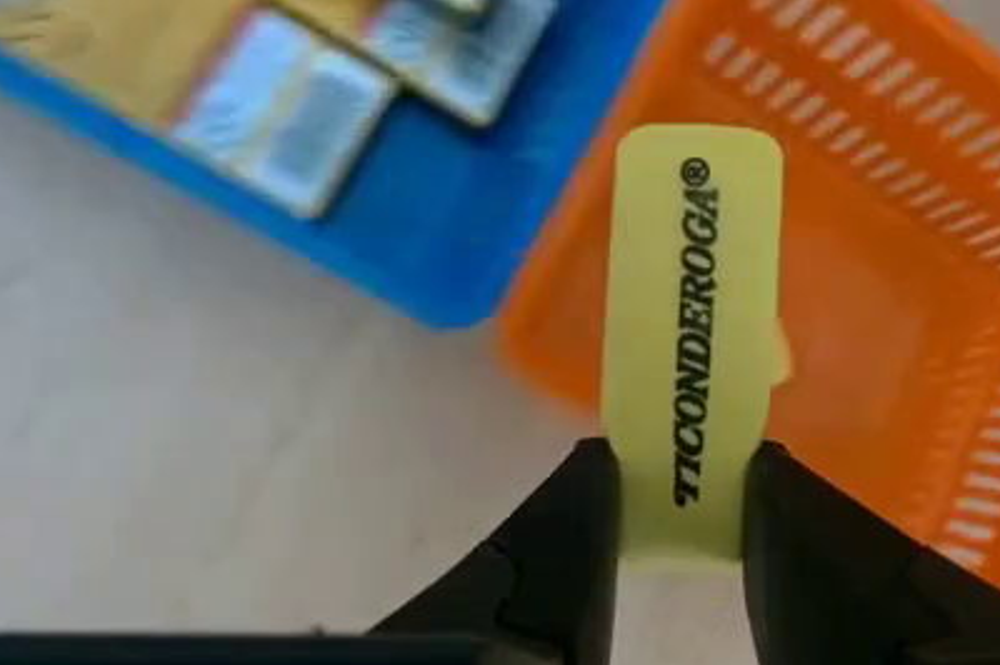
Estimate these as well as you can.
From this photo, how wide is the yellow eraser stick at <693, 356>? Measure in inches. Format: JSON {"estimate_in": 0.9}
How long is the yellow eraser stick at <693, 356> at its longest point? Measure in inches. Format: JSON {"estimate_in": 2.1}
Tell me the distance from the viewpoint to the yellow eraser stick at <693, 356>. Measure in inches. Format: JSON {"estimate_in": 4.0}
